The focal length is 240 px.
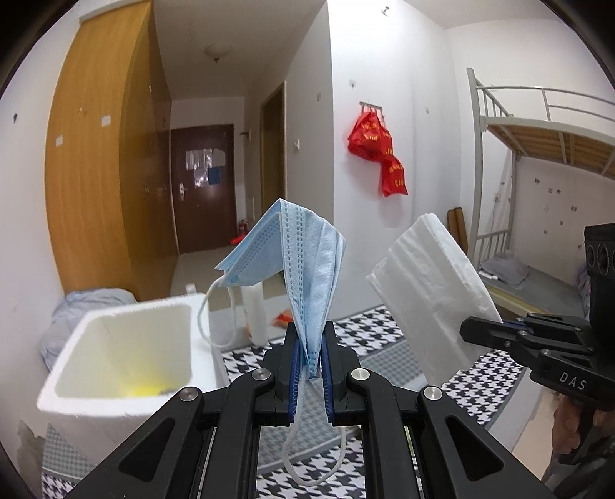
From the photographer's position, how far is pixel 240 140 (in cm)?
331.0

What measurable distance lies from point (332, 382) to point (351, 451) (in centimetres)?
23.1

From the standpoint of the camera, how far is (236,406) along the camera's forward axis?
0.204 ft

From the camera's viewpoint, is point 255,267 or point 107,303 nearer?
point 255,267

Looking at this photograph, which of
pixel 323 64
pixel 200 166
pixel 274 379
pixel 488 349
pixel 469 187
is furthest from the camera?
pixel 200 166

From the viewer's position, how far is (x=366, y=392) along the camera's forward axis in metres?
0.07

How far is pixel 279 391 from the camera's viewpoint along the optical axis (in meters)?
0.07

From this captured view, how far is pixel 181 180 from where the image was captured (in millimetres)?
3115

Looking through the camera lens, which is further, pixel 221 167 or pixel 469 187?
pixel 221 167

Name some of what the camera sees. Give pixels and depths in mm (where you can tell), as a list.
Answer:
- bunk bed (538, 154)
- blue face mask (304, 265): 118 mm
- tissue (427, 292): 159 mm
- open white foam box (127, 357): 227 mm

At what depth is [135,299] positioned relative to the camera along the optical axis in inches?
44.49

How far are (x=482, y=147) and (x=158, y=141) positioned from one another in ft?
9.92

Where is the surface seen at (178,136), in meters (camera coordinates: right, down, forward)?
(-2.032, -2.033, 2.845)

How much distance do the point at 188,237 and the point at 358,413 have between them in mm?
3941

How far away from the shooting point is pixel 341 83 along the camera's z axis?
1174 mm

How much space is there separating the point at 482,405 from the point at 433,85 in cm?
243.5

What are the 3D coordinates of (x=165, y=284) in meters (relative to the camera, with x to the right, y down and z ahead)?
(-1.408, 0.173, 2.003)

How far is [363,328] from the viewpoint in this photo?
46.3 centimetres
